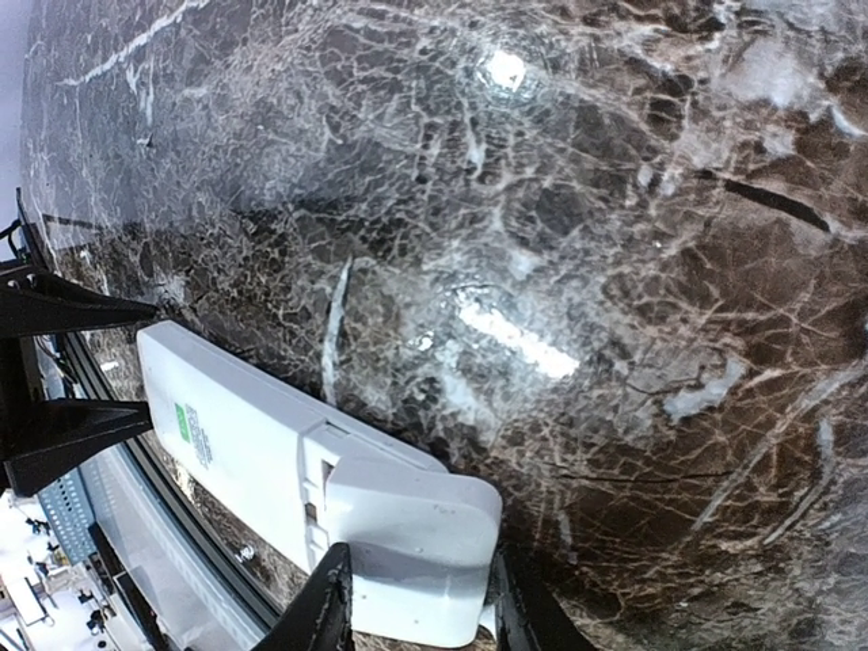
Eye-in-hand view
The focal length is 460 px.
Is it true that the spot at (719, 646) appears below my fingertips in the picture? Yes.
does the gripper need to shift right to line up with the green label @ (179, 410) No.
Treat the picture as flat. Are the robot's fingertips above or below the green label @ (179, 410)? In the picture, the robot's fingertips are below the green label @ (179, 410).
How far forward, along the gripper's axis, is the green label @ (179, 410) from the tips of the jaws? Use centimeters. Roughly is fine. Something like 6 centimeters.
